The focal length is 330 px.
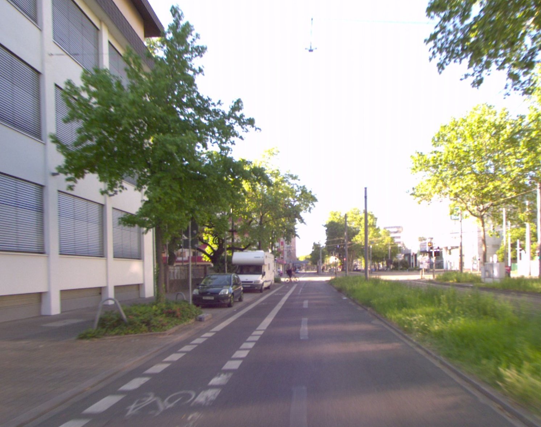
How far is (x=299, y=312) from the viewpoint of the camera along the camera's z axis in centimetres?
1206

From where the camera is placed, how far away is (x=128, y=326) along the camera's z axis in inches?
319

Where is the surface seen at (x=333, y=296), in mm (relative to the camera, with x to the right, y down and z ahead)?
(3583, 4636, 17728)

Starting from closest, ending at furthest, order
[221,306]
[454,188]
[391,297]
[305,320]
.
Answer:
[305,320] → [391,297] → [221,306] → [454,188]

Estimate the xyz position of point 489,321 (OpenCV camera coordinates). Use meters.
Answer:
(4.59, 2.21, 6.19)

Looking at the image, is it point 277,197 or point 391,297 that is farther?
point 277,197

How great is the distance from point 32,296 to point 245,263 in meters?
13.1

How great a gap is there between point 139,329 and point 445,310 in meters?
7.86

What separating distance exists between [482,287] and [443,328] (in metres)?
17.0

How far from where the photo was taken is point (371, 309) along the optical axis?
35.1 ft

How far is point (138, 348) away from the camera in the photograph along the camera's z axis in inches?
283

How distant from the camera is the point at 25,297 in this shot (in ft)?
35.0

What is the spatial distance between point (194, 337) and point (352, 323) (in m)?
4.44

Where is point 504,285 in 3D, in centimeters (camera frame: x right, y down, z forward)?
(1335, 402, 1707)

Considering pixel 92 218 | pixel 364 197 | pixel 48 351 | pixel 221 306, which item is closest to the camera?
pixel 48 351

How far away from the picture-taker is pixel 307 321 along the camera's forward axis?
980 centimetres

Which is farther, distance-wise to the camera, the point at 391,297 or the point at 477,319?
the point at 391,297

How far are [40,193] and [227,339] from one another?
27.7 ft

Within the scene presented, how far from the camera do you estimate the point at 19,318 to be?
10593 millimetres

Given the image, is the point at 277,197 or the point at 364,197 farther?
the point at 277,197

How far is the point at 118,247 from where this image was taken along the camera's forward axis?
624 inches

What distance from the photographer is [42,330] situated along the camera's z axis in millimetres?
9400

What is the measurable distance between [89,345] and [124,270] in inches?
357
